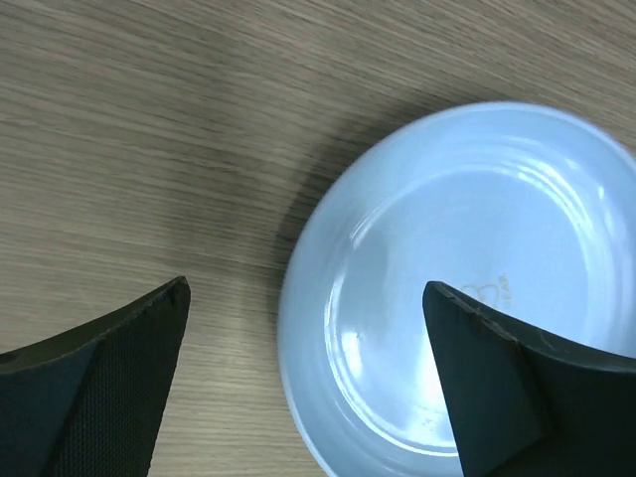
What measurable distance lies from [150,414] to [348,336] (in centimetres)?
9.8

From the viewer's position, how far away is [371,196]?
0.570ft

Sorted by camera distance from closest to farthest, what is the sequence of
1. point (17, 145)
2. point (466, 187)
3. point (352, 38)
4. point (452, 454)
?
point (17, 145) → point (352, 38) → point (466, 187) → point (452, 454)

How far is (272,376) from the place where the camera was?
0.191 metres

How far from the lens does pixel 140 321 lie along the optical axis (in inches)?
4.20

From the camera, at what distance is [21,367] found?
69mm

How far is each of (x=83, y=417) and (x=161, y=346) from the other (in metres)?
0.041

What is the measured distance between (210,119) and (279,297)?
0.083 metres

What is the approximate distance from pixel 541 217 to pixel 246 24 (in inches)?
6.54

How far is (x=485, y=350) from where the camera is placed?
0.099 meters

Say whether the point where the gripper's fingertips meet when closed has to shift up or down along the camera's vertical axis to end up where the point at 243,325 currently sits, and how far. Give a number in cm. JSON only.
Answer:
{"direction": "down", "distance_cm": 2.1}

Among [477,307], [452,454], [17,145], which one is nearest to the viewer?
[477,307]

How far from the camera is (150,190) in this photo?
0.155 m

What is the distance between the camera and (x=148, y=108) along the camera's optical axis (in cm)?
14.7

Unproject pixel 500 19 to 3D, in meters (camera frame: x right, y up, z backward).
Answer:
(0.083, 0.101, -0.177)

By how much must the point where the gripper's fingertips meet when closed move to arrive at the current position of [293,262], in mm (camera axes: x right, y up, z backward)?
(-8, 9, -19)

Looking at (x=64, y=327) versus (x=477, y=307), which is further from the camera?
(x=64, y=327)

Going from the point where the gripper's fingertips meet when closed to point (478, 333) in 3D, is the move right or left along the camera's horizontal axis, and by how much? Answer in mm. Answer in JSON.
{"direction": "right", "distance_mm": 46}

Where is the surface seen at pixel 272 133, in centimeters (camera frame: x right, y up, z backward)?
(-1.9, 4.4, -16.2)

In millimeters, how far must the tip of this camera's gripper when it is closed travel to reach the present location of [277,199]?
44

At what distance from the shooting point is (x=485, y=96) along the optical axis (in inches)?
7.25

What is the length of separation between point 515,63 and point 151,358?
199 millimetres

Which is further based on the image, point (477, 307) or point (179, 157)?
point (179, 157)

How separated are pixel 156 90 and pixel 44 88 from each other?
37 millimetres

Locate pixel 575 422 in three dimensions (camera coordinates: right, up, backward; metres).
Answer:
(0.044, -0.031, -0.066)

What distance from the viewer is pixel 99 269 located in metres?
0.157

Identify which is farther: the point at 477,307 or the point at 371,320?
the point at 371,320
